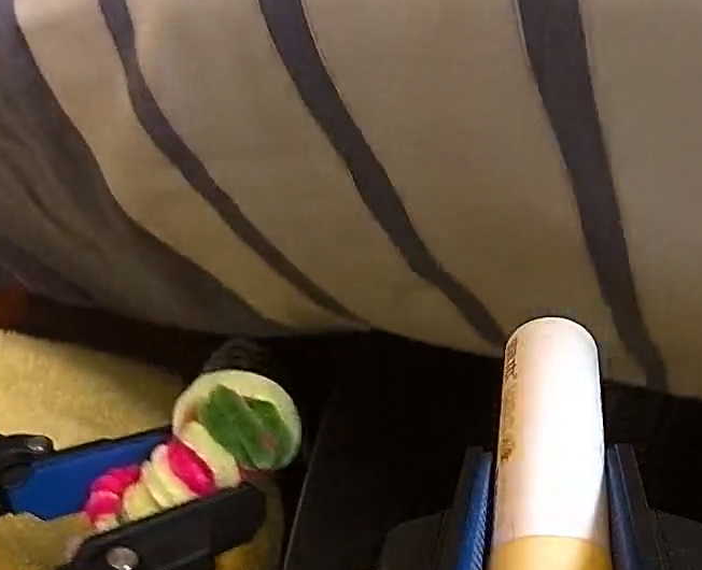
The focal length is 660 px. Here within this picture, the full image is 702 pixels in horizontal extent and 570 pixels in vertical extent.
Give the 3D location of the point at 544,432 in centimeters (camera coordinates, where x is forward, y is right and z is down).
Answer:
(10.5, 3.1, 2.5)

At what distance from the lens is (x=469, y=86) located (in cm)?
11.2

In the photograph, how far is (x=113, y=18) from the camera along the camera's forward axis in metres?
0.145

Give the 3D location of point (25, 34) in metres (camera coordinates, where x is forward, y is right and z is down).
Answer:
(0.167, -0.099, -0.070)

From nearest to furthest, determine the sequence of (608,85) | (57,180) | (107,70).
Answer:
(608,85), (107,70), (57,180)

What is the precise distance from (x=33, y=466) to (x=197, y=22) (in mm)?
118

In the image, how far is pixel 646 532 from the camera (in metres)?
0.080

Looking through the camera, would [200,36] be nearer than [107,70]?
Yes

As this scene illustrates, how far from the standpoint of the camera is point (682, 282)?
5.36 inches

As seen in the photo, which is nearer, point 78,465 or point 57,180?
point 78,465

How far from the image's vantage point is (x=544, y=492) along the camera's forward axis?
0.096 meters

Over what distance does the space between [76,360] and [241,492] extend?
25.7 centimetres

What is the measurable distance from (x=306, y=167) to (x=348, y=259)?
1.60 inches

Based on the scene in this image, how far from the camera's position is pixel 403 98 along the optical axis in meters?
0.123

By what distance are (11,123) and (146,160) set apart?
0.073m

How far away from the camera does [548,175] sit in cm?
12.3

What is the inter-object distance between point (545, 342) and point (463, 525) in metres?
0.047

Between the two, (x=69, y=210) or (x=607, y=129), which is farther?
(x=69, y=210)

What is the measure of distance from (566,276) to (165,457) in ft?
0.371

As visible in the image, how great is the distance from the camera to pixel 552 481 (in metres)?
0.097

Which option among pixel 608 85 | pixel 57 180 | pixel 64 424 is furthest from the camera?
pixel 64 424

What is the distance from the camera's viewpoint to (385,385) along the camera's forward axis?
0.308 metres

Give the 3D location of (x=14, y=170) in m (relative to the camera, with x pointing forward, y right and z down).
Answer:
(0.237, -0.137, -0.044)
